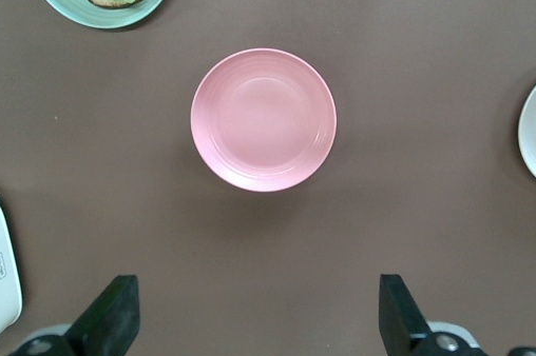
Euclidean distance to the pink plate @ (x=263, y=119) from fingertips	42.1cm
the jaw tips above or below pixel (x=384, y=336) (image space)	above
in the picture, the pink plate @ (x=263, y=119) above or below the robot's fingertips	above
